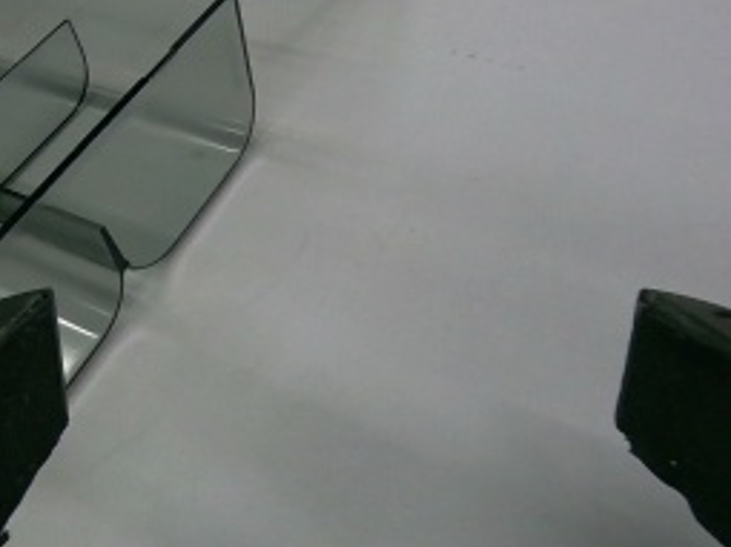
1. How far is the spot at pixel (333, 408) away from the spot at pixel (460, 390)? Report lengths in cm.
2.5 cm.
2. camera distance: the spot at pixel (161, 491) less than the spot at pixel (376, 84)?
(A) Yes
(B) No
A
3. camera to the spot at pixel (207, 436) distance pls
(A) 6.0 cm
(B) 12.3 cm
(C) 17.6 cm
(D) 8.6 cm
B
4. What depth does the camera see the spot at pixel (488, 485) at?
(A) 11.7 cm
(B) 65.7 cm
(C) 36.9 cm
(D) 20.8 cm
A
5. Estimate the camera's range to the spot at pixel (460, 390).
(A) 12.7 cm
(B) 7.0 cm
A
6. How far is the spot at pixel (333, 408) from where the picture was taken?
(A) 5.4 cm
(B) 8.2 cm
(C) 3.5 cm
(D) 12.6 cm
D
